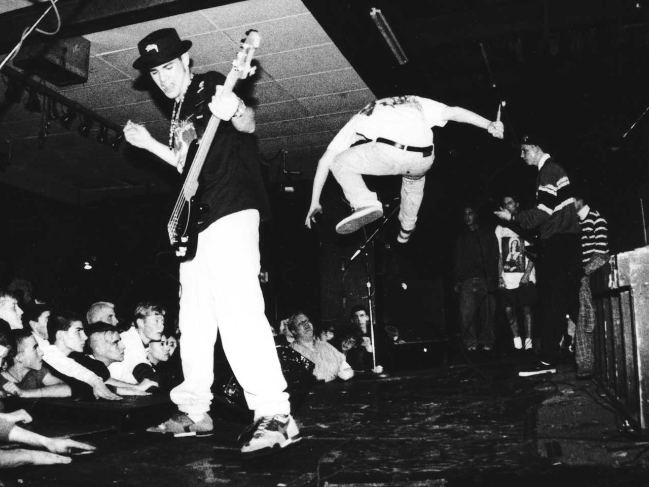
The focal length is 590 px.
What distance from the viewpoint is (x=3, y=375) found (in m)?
3.86

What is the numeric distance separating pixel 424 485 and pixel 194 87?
194cm

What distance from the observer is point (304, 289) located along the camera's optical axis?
1083 centimetres

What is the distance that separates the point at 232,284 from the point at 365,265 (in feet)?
8.73

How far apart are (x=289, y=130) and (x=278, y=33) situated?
2.82 metres

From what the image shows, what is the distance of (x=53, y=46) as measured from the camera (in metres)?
5.66

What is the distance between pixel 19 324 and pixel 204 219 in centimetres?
240

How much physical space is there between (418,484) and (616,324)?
1.67 m

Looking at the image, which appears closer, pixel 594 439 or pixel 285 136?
pixel 594 439

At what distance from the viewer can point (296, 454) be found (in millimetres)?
2233

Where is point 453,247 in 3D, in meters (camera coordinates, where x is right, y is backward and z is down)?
(2.15, -9.83, 0.07)

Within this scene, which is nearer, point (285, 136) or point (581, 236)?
point (581, 236)

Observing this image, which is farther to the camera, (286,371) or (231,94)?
(286,371)

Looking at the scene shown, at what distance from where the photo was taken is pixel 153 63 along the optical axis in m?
2.66

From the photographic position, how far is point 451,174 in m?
9.41

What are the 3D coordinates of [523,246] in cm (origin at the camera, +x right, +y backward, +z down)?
(252, -745, 4)

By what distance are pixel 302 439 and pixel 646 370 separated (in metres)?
1.37

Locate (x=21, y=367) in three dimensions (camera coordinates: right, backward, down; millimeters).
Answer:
(-2103, -4043, 856)

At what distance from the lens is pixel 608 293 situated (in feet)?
9.25

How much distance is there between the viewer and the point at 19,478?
2.07 meters

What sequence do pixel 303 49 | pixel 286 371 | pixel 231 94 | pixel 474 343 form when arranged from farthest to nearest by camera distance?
1. pixel 474 343
2. pixel 303 49
3. pixel 286 371
4. pixel 231 94

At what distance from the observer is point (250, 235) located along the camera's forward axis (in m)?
2.54

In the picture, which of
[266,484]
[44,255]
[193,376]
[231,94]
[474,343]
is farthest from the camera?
[44,255]
